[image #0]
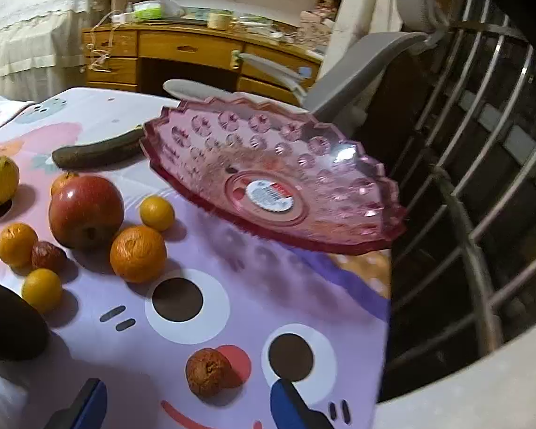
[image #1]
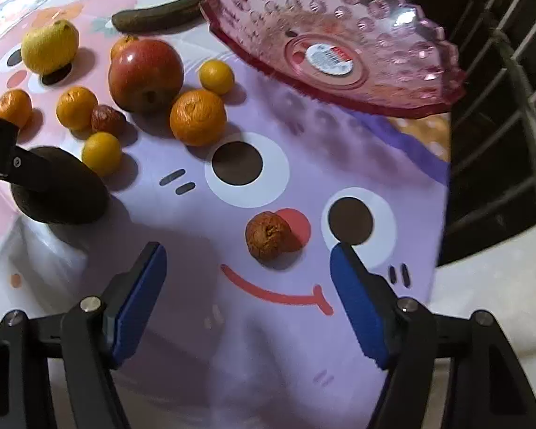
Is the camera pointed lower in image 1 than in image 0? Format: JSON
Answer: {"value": "yes"}
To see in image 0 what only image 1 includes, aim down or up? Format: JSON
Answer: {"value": "down"}
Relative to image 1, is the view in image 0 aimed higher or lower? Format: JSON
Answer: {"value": "higher"}
